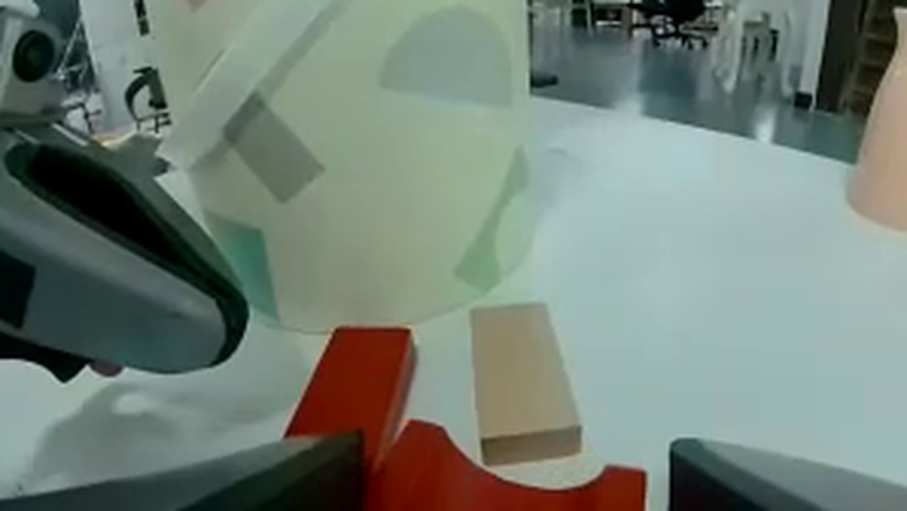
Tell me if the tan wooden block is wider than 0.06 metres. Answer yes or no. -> No
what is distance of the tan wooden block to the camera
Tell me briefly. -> 0.132 metres.
